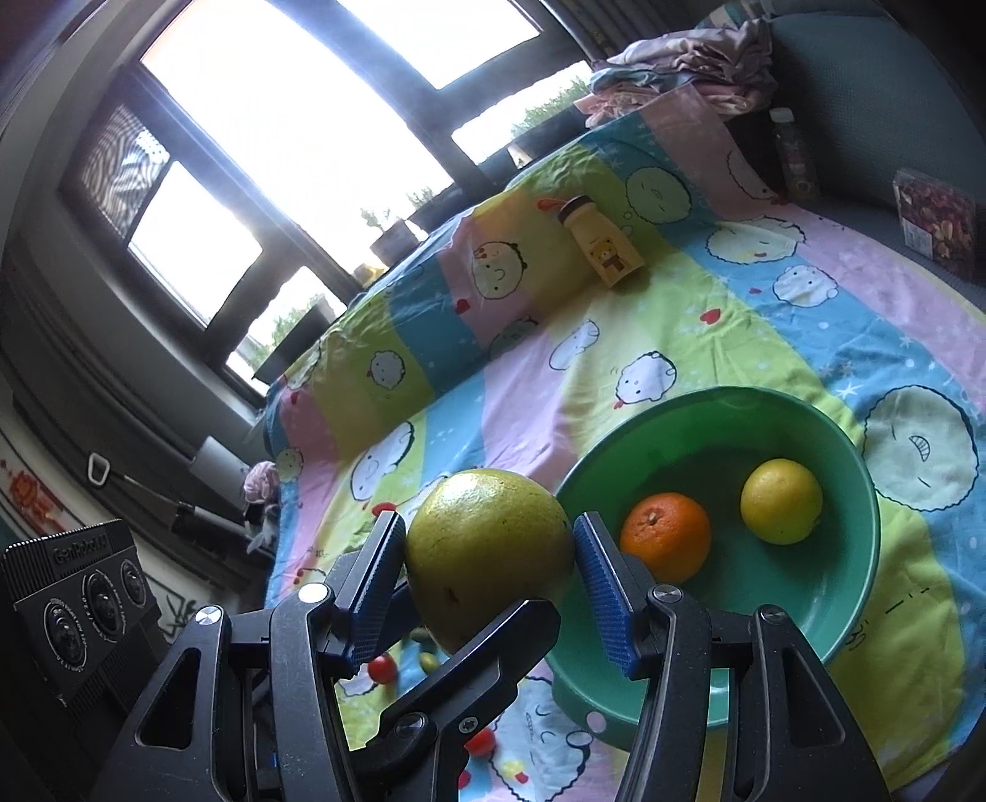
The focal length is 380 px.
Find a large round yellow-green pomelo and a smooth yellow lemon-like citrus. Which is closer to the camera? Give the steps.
Large round yellow-green pomelo: at (490, 549), depth ≈ 9.7 cm
Smooth yellow lemon-like citrus: at (781, 501), depth ≈ 16.8 cm
Comparison: 9.7 < 16.8
Answer: large round yellow-green pomelo
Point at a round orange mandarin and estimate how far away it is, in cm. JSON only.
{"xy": [666, 535], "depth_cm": 20.4}
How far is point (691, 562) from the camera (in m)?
0.20
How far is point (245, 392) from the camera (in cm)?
136.9
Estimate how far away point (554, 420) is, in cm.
38.6
